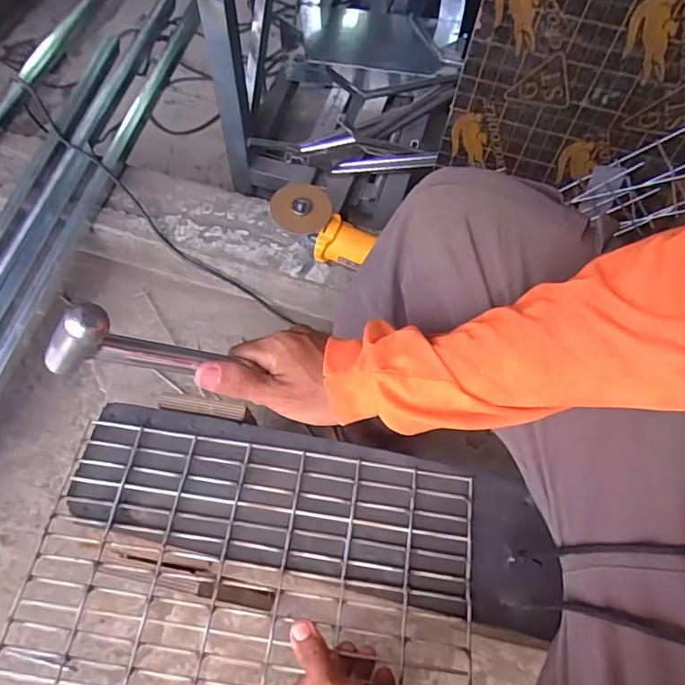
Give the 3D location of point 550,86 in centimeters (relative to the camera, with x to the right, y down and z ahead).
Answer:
(29.4, -36.3, 72.7)

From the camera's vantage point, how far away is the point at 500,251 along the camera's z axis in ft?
1.341

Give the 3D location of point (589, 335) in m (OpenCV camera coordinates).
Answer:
(0.142, -0.004, 0.297)

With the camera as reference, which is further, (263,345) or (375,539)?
(375,539)

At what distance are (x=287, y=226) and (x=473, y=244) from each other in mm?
428

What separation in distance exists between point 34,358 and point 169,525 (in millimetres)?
562

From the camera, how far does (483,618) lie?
0.462m

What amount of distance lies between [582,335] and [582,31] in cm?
56.7

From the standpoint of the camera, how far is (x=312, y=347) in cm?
39.1

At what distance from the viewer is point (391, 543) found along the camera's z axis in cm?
47.8

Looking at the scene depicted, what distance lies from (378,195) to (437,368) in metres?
0.885

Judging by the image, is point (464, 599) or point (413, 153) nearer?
point (464, 599)

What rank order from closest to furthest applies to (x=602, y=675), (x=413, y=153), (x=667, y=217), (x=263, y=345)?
(x=602, y=675) → (x=263, y=345) → (x=667, y=217) → (x=413, y=153)

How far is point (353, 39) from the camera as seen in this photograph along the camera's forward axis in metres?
1.358

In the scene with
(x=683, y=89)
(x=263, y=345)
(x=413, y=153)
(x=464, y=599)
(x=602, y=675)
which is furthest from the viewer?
(x=413, y=153)

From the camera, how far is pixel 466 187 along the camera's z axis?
0.426 metres

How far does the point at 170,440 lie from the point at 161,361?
181mm

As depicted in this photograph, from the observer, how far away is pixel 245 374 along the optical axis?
37.0cm

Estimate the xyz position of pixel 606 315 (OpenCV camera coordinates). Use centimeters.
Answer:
(14.7, -1.5, 28.9)

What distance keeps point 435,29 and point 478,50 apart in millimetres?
735

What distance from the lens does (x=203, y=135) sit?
4.738 feet

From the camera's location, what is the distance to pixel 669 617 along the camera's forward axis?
0.303 m

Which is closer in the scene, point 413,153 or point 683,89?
point 683,89
